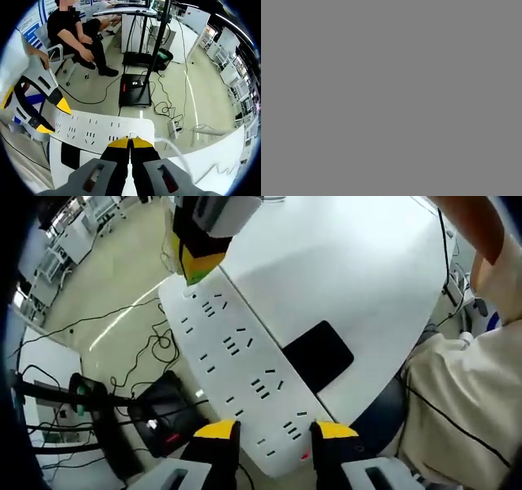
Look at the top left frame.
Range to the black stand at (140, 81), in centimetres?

102.7 centimetres

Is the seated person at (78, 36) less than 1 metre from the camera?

yep

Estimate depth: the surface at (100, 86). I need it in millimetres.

1080 millimetres

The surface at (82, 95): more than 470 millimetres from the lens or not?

yep

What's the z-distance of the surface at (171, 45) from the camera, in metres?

1.107 metres

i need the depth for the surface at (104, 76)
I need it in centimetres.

115.6 centimetres

